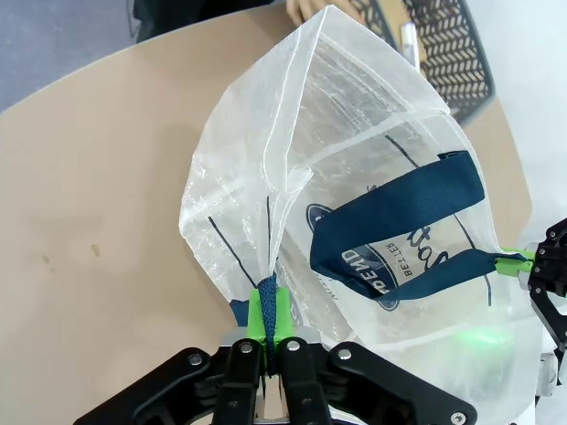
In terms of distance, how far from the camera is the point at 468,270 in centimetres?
25.9

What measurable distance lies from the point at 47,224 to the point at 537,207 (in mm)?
1570

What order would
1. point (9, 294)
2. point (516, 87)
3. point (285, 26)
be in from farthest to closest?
point (516, 87)
point (285, 26)
point (9, 294)

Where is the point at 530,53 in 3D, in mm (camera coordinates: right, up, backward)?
(907, 589, -868)

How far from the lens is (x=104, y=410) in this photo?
0.228 ft

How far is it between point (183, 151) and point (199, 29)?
0.162 m

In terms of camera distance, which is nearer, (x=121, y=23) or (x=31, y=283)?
(x=31, y=283)

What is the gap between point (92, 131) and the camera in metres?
0.308

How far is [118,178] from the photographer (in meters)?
0.318

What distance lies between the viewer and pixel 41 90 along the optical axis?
0.281 m

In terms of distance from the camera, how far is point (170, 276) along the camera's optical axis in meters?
0.335

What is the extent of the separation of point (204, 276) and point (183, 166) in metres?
0.122

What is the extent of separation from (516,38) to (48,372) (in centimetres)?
152.4

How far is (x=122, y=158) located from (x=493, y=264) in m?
0.379

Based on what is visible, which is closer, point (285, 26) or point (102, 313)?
point (102, 313)

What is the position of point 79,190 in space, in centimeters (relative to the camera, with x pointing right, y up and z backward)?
(-21.3, 2.4, -29.9)

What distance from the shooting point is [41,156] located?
0.282 meters

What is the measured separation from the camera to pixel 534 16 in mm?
773

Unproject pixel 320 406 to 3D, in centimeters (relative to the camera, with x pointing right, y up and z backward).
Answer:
(0.9, -4.9, -7.3)

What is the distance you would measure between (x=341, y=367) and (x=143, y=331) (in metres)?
0.291

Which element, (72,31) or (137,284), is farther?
(72,31)

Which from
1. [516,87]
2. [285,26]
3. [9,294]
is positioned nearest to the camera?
[9,294]

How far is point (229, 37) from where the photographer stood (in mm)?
378
